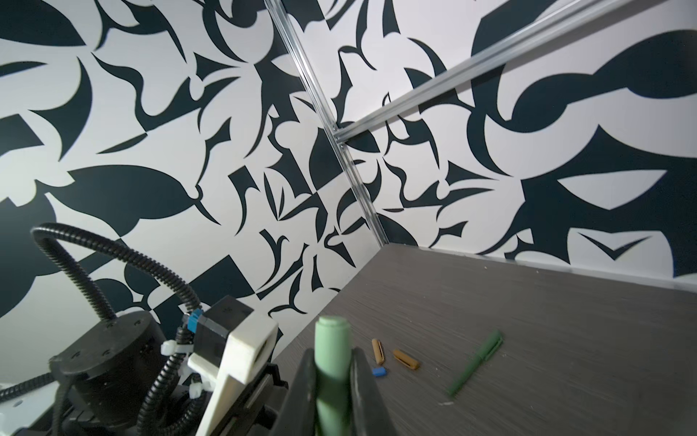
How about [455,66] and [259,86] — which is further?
[259,86]

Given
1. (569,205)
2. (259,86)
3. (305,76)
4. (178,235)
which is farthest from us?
(305,76)

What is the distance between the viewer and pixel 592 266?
0.470 m

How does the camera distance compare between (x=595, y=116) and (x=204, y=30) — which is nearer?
(x=595, y=116)

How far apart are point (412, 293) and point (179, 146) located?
0.689 metres

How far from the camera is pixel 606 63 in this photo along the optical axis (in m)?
0.338

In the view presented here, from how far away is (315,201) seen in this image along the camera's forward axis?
32.22 inches

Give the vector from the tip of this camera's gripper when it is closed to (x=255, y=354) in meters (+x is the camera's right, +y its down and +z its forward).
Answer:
(-0.046, 0.027, 0.056)

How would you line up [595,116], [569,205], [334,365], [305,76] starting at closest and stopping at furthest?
[334,365] → [595,116] → [569,205] → [305,76]

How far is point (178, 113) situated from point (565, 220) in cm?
88.6

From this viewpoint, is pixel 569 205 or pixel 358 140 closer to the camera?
pixel 569 205

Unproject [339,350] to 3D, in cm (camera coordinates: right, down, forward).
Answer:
(0.2, 4.0, 8.0)

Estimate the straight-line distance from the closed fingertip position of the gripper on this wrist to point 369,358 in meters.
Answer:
0.501

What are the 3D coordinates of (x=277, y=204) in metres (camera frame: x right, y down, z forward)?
(-0.173, -0.046, 0.752)

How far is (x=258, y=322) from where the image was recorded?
168 mm

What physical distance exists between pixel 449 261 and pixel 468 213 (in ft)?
0.428

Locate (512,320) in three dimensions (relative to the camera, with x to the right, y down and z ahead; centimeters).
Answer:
(33.1, 17.2, 44.8)

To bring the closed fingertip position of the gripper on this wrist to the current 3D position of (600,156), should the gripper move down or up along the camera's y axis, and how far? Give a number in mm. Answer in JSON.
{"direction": "up", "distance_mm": 146}

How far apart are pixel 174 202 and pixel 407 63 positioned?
2.076 feet

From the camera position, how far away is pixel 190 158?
0.631 meters

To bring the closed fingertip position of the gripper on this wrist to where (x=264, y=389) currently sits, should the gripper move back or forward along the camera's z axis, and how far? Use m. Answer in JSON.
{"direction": "forward", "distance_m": 0.107}

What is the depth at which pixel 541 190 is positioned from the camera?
1.563ft

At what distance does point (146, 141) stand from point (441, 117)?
27.17 inches

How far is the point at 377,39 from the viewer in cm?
55.6

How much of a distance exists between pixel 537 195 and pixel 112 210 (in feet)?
2.987

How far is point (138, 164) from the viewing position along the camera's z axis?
1.888ft

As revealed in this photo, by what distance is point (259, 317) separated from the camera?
0.563 ft
